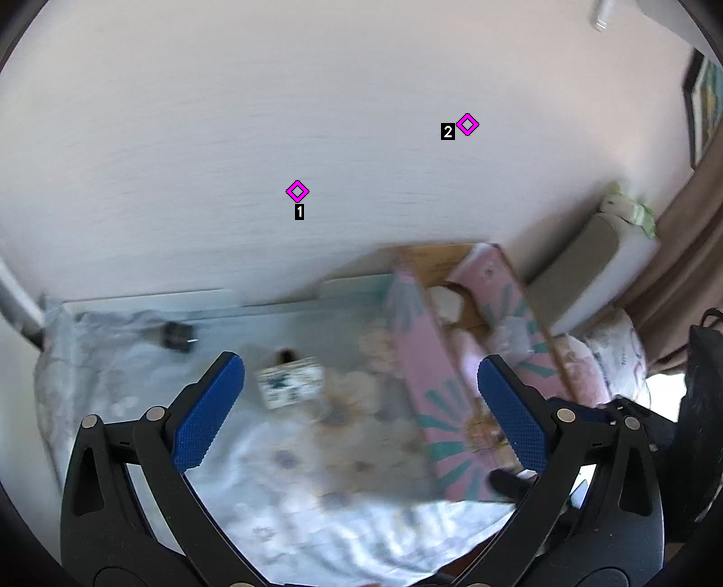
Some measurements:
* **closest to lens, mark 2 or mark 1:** Mark 2.
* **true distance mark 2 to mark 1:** 15.1 centimetres.
